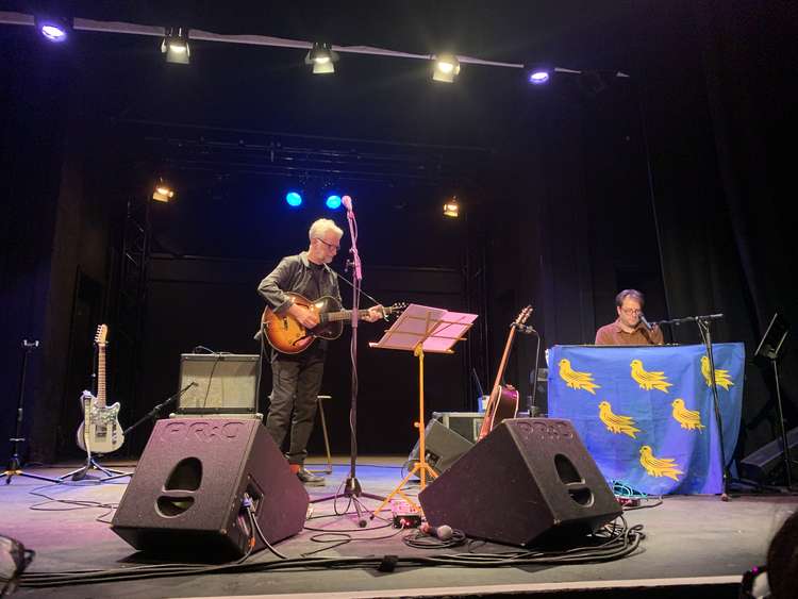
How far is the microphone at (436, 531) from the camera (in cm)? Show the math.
Edges: (419, 529), (454, 533)
Actual size across the view: about 15.5 cm
Size in the image = sqrt((454 - 419)^2 + (533 - 529)^2) = 35 px
Focal length: about 570 px
Depth = focal length * actual size / size in the image = 570 * 15.5 / 35 = 252.4 cm
